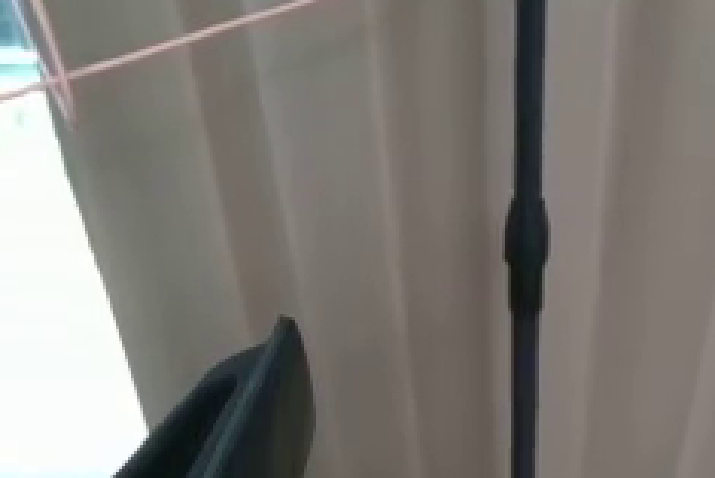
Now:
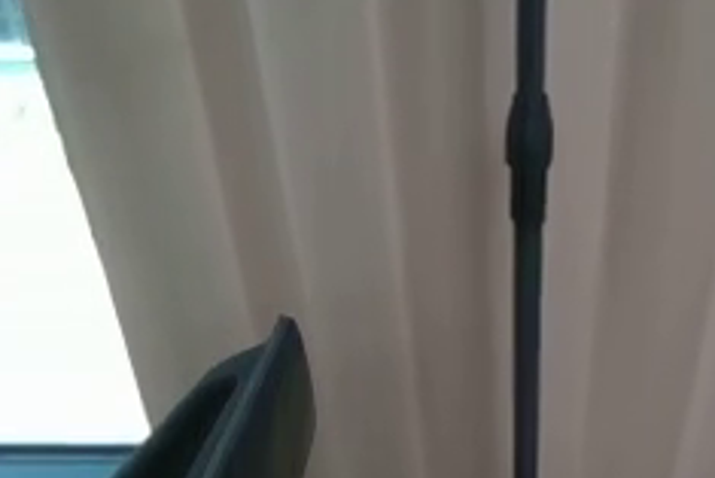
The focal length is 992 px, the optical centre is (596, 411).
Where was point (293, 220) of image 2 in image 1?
[294, 262]
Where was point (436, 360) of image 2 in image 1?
[433, 394]
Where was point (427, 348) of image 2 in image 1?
[424, 382]
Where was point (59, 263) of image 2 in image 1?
[60, 278]
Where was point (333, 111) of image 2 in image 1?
[335, 159]
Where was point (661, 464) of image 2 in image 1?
out of view
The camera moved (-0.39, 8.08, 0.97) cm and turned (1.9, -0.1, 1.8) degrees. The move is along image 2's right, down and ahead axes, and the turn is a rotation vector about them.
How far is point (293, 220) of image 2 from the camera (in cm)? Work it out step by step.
In image 1: (294, 262)
Lens distortion: small
Without the rotation = (294, 262) rotated by (-1.9, 0.1, -1.8) degrees = (293, 305)
Shift in y = 305 - 220 = 85 px
Pixels from centre = 305 - 411 = -106 px
Depth = (focal length * move down - pixels from centre * move ahead) / shift = (992 * 8.08 - (-106) * 0.97) / 85 = (8015.36 - (-102.82)) / 85 = 8118.18 / 85 = 95.5 cm
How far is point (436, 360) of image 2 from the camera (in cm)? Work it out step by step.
In image 1: (433, 394)
Lens distortion: small
Without the rotation = (433, 394) rotated by (-1.9, 0.1, -1.8) degrees = (435, 432)
Shift in y = 432 - 360 = 72 px
Pixels from centre = 432 - 411 = 21 px
Depth = (focal length * move down - pixels from centre * move ahead) / shift = (992 * 8.08 - 21 * 0.97) / 72 = (8015.36 - 20.37) / 72 = 7994.99 / 72 = 111.0 cm
